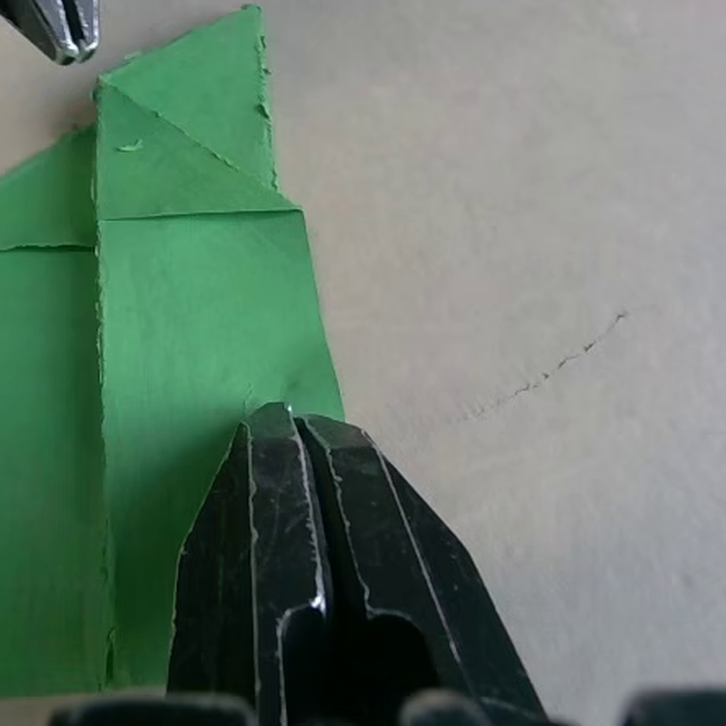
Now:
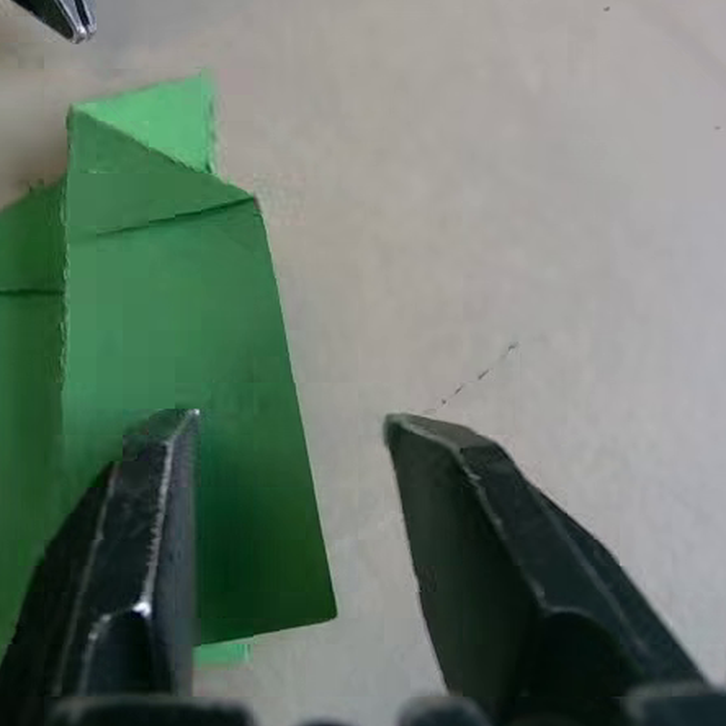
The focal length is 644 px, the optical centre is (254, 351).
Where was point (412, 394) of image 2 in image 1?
[507, 369]
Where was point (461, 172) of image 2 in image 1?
[555, 116]
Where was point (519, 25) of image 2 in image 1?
out of view
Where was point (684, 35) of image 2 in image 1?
out of view
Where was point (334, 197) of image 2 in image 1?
[410, 143]
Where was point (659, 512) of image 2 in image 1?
out of view
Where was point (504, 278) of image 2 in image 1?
[608, 237]
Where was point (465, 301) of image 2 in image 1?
[564, 262]
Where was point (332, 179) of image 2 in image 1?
[408, 122]
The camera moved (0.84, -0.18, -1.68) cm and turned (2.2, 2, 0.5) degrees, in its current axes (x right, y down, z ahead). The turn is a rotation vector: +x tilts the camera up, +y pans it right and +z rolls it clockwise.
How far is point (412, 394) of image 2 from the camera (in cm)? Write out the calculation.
Same point in image 1: (507, 369)
Lens distortion: small
With the camera's turn undone = (507, 369) rotated by (-2.2, -2, -0.5) degrees = (482, 391)
Shift in x = 482 − 412 = 70 px
Pixels from centre = 482 − 254 = 228 px
Depth = (focal length × move right − pixels from centre × move ahead) ÷ shift = (644 × 0.84 − 228 × (-1.68)) ÷ 70 = (540.96 − (-383.04)) ÷ 70 = 924 ÷ 70 = 13.2 cm
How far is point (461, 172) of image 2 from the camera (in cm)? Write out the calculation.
Same point in image 1: (555, 116)
Lens distortion: small
With the camera's turn undone = (555, 116) rotated by (-2.2, -2, -0.5) degrees = (522, 145)
Shift in x = 522 − 461 = 61 px
Pixels from centre = 522 − 254 = 268 px
Depth = (focal length × move right − pixels from centre × move ahead) ÷ shift = (644 × 0.84 − 268 × (-1.68)) ÷ 61 = (540.96 − (-450.24)) ÷ 61 = 991.2 ÷ 61 = 16.2 cm
